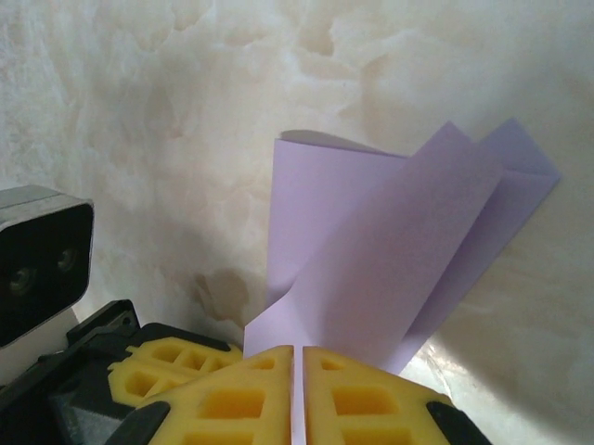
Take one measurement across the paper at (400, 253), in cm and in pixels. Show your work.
True span ≈ 5.7 cm
Endpoints: (391, 155), (411, 357)
Span in pixels = √((411 - 391)² + (357 - 155)²) = 203 px
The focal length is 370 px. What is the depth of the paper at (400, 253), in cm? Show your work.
Distance = focal length × true span / span in pixels = 370 × 5.7 / 203 = 10.4 cm
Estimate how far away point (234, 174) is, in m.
0.143
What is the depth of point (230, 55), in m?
0.134
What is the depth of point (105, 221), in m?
0.246
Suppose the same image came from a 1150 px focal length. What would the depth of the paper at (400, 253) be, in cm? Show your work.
Distance = focal length × true span / span in pixels = 1150 × 5.7 / 203 = 32.3 cm
